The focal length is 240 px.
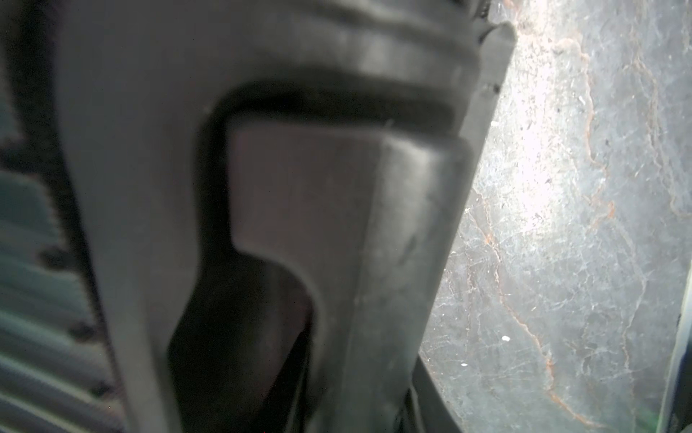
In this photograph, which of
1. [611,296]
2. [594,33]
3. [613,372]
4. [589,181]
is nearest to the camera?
[594,33]

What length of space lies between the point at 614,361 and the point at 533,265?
5.55 inches

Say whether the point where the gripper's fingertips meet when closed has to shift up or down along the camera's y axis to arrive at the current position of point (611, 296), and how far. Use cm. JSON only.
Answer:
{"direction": "down", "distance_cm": 3.0}

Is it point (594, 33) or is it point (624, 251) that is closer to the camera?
point (594, 33)

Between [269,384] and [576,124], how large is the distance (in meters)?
0.286

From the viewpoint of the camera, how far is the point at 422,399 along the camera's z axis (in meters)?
0.066

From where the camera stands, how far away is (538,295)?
256 millimetres

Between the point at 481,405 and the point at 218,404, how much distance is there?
336 millimetres

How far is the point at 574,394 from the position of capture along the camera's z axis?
0.281m

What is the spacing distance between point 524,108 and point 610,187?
0.104 metres

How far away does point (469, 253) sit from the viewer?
256 mm

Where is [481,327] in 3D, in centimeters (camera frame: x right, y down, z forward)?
(15.4, 12.5, 27.8)

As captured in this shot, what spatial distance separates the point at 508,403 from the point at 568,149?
0.290 meters

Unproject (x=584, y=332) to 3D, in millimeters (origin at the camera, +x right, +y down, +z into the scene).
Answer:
(253, 121, 258)

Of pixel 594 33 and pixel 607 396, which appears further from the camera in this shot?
pixel 607 396

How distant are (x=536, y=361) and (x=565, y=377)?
0.037 meters

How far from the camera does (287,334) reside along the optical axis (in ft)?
0.315

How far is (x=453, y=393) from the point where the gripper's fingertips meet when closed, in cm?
30.6

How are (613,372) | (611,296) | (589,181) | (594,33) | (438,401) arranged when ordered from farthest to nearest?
(613,372)
(611,296)
(589,181)
(594,33)
(438,401)

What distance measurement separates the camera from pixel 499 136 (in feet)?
0.726

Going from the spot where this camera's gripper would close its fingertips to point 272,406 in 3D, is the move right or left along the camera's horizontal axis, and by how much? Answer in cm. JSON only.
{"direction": "left", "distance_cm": 2.3}

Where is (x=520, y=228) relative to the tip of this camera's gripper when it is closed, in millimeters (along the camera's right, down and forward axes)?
(171, -34, 145)

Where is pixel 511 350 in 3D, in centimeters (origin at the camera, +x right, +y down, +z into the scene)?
(19.0, 15.1, 28.0)

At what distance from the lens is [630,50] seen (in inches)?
7.37

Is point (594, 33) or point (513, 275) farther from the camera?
point (513, 275)

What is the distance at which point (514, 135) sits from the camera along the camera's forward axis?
0.717ft

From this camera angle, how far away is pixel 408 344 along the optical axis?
0.068 meters
